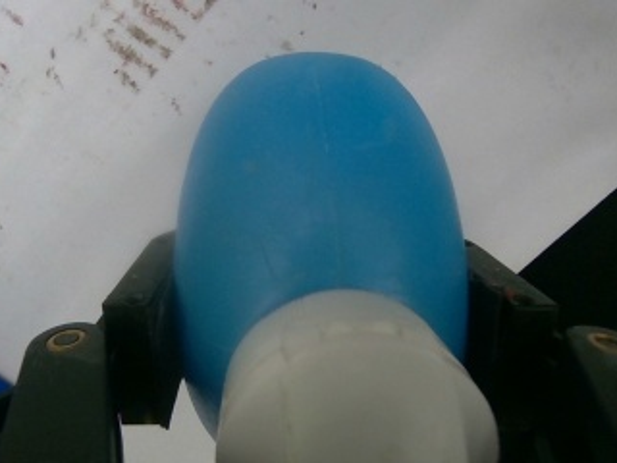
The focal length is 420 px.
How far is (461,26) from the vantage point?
0.718 feet

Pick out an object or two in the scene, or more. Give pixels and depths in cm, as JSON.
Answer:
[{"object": "blue bottle", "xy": [322, 193], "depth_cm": 7.9}]

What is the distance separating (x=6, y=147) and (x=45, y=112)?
0.092 ft

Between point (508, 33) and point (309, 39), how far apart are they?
102mm

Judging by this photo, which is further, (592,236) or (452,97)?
(592,236)

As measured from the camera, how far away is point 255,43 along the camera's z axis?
0.678 ft

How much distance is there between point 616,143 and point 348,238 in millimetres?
242

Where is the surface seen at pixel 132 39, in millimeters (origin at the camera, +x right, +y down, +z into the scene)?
(-87, -94, 197)

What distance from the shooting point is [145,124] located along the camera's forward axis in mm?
209

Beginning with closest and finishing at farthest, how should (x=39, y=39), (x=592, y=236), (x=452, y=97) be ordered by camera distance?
(x=39, y=39), (x=452, y=97), (x=592, y=236)

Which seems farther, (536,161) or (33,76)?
(536,161)

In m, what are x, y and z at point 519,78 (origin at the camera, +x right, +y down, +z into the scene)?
(0.110, -0.081, 0.230)

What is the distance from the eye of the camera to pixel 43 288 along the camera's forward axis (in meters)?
0.22

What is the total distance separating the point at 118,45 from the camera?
0.646 ft

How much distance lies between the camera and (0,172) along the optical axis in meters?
0.20

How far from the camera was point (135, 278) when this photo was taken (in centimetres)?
8.2

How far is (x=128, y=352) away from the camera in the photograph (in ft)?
0.24
